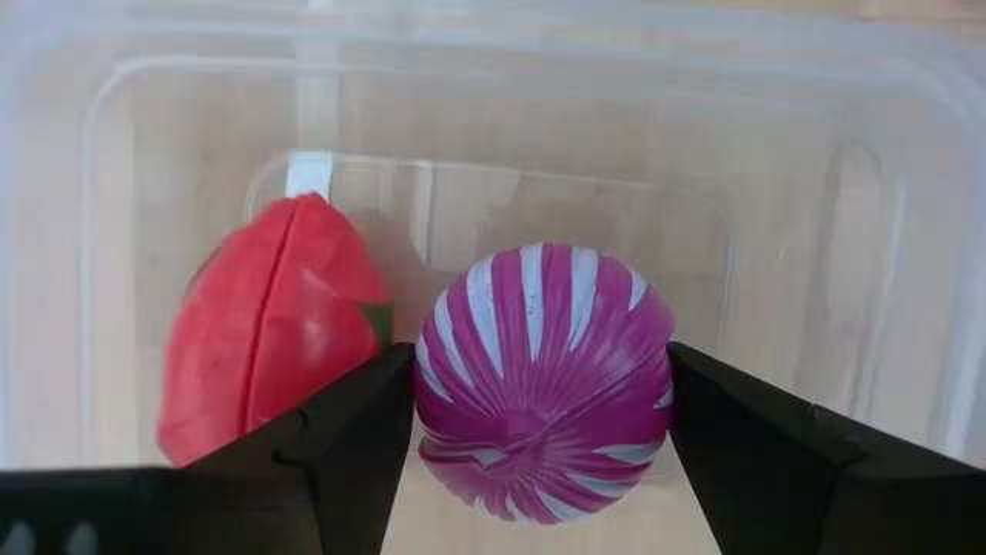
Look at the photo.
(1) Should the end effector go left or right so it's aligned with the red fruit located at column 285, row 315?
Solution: Left, I think.
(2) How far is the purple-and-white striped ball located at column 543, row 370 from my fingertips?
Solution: Estimated at 0.020 meters.
